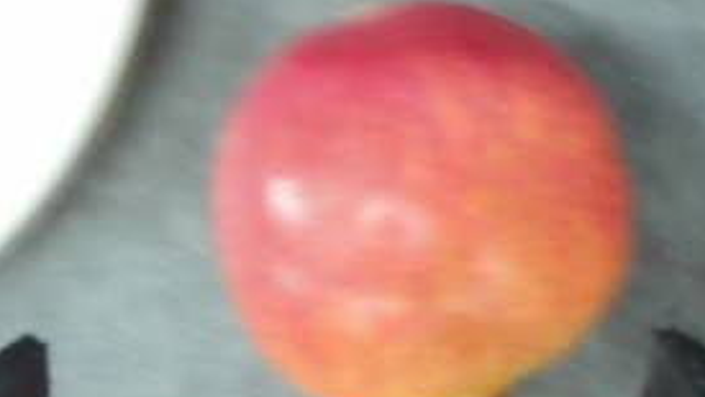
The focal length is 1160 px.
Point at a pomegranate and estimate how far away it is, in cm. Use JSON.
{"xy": [421, 193], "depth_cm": 18.8}
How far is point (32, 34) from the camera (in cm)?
31.2
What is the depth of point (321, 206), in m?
0.193
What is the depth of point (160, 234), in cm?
28.5
